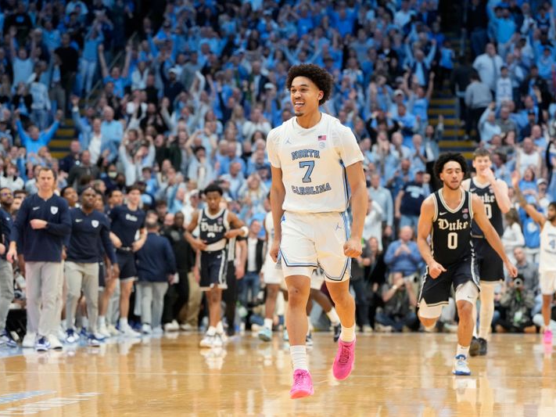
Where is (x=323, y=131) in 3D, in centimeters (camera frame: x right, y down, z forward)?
(34, -58, 702)

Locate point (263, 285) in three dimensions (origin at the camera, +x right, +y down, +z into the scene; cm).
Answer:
(-26, 146, 1766)

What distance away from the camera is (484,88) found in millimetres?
21869

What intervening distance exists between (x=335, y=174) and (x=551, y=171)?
1308 centimetres

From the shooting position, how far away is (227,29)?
2488cm

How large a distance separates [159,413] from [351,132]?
8.16 ft

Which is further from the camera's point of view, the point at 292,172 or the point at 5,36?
the point at 5,36

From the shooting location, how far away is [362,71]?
23009 millimetres

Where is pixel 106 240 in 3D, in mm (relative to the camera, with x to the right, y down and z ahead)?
(-2509, 470, 13764)

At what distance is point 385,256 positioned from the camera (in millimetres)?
17650

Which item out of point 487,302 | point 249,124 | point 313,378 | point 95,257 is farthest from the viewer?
point 249,124

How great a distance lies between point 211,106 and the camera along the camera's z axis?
22.2 meters

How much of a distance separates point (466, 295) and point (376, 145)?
35.6ft

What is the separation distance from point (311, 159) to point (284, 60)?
54.7 ft

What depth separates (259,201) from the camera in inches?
733

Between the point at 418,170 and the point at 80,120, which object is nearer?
the point at 418,170

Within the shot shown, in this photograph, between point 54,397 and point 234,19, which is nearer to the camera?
point 54,397

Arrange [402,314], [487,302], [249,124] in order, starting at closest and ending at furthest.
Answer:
1. [487,302]
2. [402,314]
3. [249,124]

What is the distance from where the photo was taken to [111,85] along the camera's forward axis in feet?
74.3

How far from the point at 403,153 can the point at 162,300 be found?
6.19m

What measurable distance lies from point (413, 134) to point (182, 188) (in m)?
5.52

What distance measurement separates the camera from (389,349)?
12.5m

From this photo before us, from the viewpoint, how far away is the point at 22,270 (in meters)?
13.2
